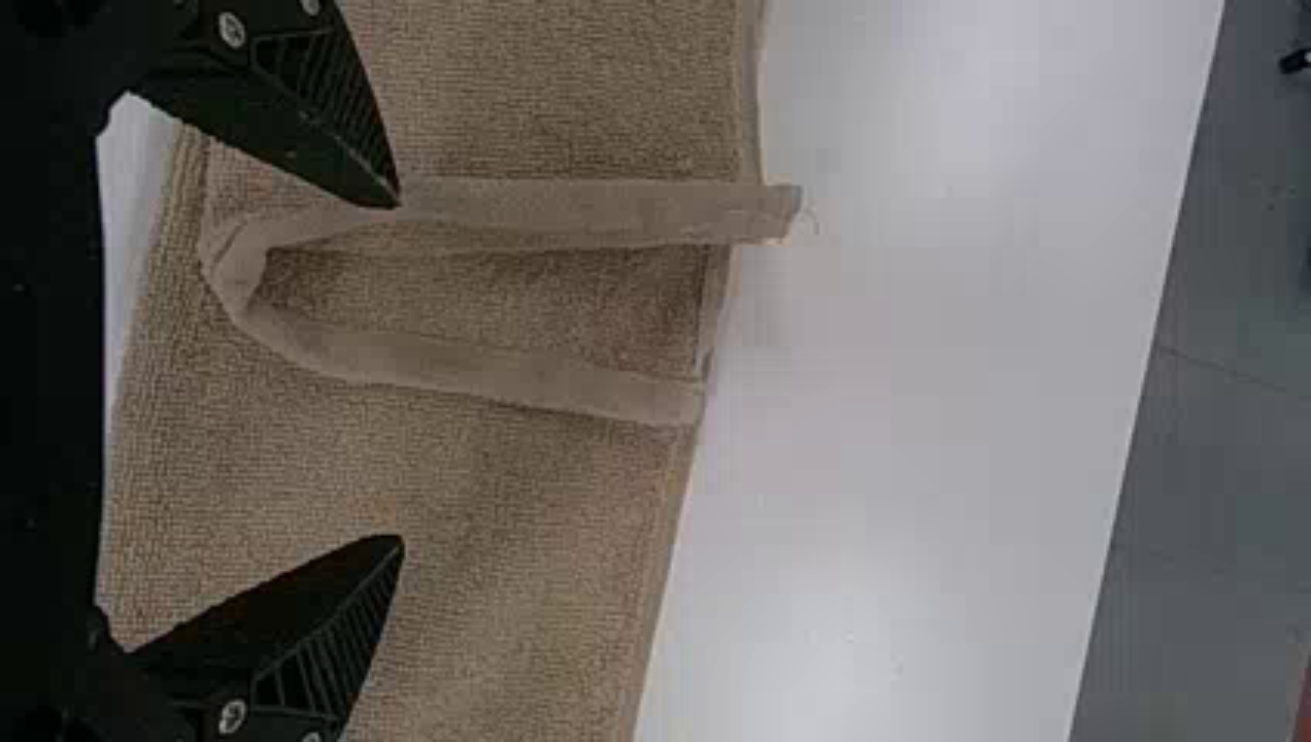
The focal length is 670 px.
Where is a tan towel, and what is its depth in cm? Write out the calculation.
Position in the image: (415, 372)
Endpoints: (150, 272), (700, 405)
Size in pixels = √((700 - 150)² + (405 - 272)²) = 566 px
Physical size ≈ 17.0 cm
Depth = focal length · physical size / size in pixels = 670 · 17.0 / 566 = 20.1 cm
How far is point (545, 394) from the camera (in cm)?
21.6
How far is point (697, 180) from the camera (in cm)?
22.7
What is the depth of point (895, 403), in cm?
26.7
